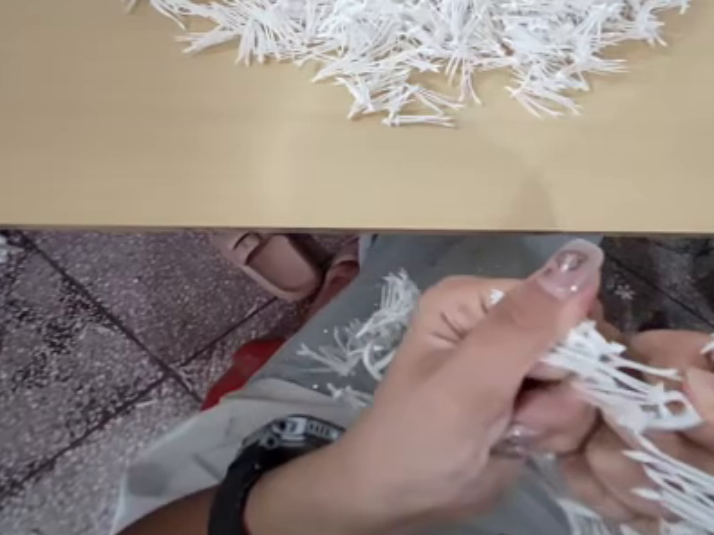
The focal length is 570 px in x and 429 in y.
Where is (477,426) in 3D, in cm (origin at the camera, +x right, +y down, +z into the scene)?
(3.0, 4.8, 15.3)

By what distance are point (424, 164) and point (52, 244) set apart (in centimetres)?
99.2

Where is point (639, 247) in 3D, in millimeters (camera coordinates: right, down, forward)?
(547, -49, 1080)

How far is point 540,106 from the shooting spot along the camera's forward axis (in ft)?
0.852

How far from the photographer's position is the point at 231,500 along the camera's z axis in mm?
239

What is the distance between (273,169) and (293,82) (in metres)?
0.059

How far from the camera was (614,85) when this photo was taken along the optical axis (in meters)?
0.265

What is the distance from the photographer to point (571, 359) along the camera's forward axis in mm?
148

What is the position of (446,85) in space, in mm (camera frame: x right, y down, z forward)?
(44, -115, 255)

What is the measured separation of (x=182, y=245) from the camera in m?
1.055

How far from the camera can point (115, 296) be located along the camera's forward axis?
105.1 cm

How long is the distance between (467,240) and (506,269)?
3.6 centimetres

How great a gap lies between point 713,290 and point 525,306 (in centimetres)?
111.3

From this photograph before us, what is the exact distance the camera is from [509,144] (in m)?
0.258

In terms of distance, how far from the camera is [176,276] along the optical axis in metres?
1.052

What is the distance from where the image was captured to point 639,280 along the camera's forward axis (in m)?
1.048
